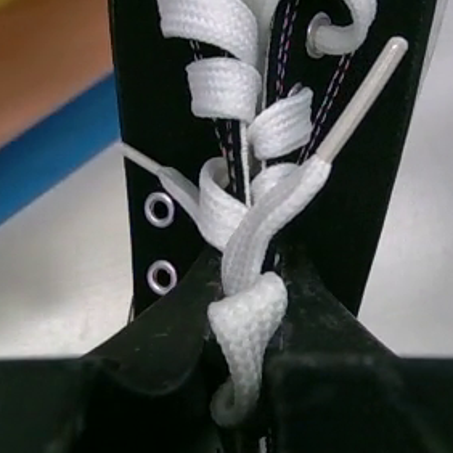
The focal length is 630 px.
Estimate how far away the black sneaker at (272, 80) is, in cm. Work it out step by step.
Real size ≈ 6.1 cm
Opposite edges: (118, 80), (420, 80)
Size in pixels = 420 − 118 = 302 px
Depth = focal length × real size / size in pixels = 630 × 6.1 / 302 = 12.7 cm
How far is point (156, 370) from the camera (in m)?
0.07
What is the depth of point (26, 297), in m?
0.49
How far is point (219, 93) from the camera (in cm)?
11.4
